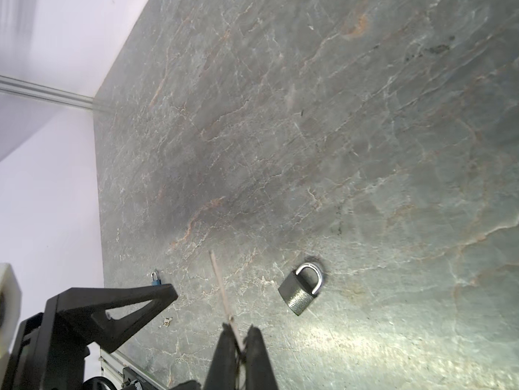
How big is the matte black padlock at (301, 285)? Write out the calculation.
Real size ≈ 4.7 cm
Endpoints: (286, 303), (319, 267)
Apparent size = √((319 - 286)² + (303 - 267)²) = 49 px
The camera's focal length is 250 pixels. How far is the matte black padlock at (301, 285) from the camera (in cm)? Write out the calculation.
Distance from the camera = focal length × real size / apparent size = 250 × 4.7 / 49 = 24.0 cm
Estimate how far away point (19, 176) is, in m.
0.706
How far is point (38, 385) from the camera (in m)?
0.141
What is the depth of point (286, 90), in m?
0.264
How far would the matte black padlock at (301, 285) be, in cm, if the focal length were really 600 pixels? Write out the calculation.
Distance from the camera = focal length × real size / apparent size = 600 × 4.7 / 49 = 57.6 cm
